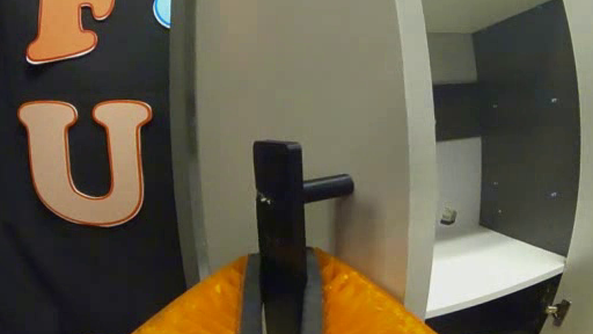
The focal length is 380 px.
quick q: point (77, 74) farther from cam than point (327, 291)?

yes

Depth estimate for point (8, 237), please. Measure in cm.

It's roughly 59.0cm from the lens.

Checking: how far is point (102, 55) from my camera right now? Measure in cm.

Depth: 54.1cm.

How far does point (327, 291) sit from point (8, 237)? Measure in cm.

Looks like 77.6cm.

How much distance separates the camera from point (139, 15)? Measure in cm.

Close to 52.9cm.

